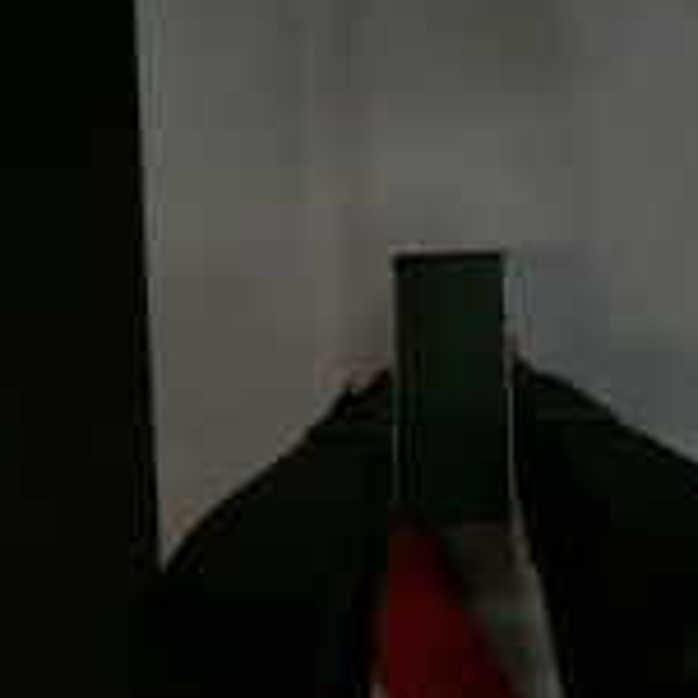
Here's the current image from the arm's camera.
### need distance the spot at (275, 367) to the spot at (173, 94)
(in meters) A rough figure will do.
0.06 m

### Along the viewing direction, how far away is the spot at (279, 353) (meters)? A rough figure will do.
0.18 m

### How far off is the spot at (275, 367) from whoever took this picture (meters)? A rough figure will do.
0.18 m

